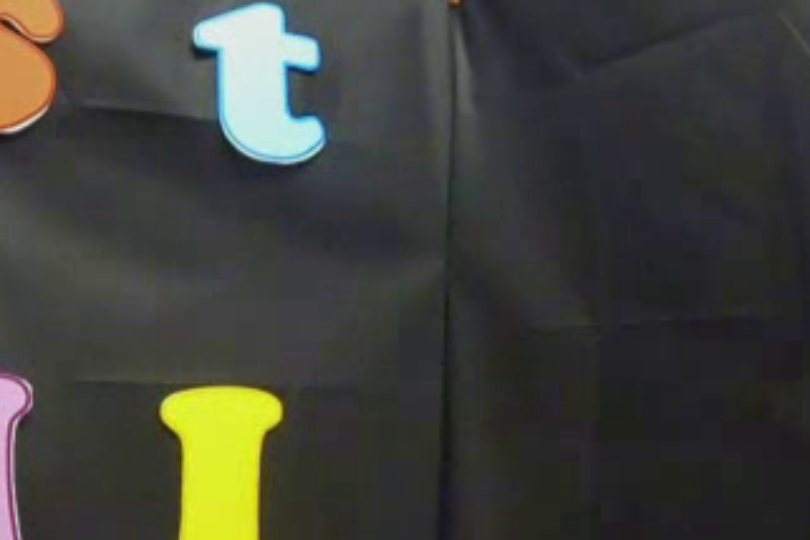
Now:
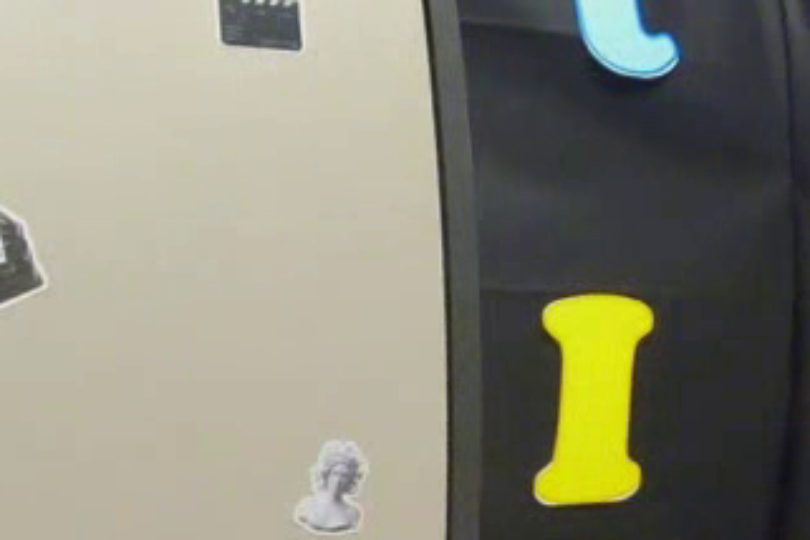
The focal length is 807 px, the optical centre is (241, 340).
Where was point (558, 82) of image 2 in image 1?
[192, 168]
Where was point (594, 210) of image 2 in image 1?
[223, 300]
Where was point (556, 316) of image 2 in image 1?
[176, 408]
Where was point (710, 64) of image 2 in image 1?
[363, 146]
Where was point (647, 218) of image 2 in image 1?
[281, 307]
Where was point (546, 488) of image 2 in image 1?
out of view
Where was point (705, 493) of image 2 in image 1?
out of view
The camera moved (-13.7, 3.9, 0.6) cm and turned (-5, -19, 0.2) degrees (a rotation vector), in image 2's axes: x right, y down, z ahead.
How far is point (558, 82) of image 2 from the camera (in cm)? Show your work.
In image 1: (192, 168)
Lens distortion: too large to triangulate
Depth by eye ~ 85.5 cm
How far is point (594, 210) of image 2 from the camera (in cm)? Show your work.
In image 1: (223, 300)
Lens distortion: too large to triangulate
Depth by eye ~ 86.3 cm
